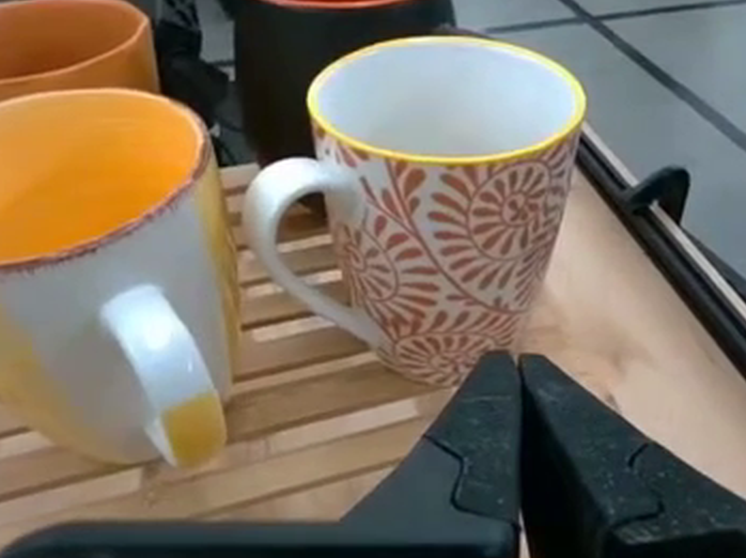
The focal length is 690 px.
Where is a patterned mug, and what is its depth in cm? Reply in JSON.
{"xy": [454, 197], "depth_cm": 19.3}
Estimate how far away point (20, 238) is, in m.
0.217
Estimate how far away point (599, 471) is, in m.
0.068
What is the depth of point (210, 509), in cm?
22.2
